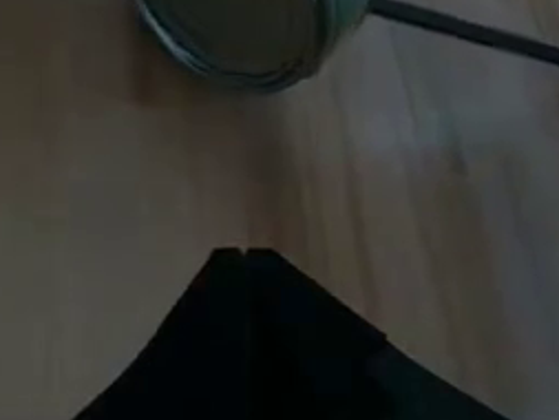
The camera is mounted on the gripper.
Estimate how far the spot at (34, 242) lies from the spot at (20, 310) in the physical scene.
0.022 meters
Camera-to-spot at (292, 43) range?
0.228 meters
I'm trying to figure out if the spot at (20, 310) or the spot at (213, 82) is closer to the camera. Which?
The spot at (20, 310)
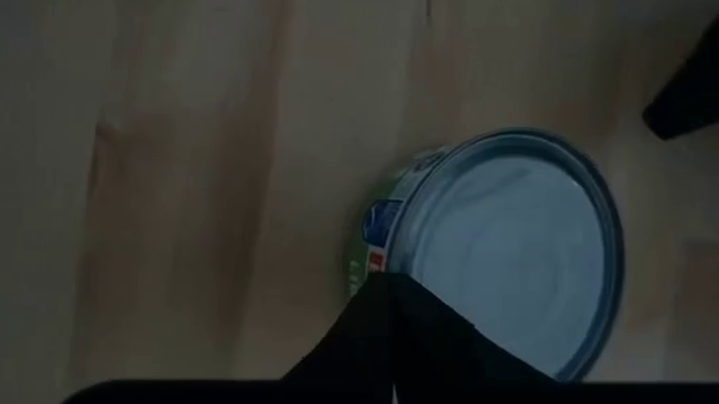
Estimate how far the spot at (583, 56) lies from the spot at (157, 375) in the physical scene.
0.190 meters
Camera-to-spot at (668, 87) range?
0.136 meters
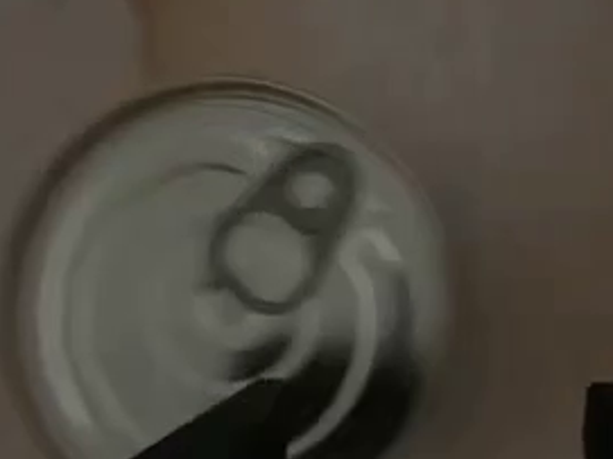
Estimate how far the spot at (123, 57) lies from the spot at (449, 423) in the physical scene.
0.123 meters
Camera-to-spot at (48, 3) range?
0.203 meters
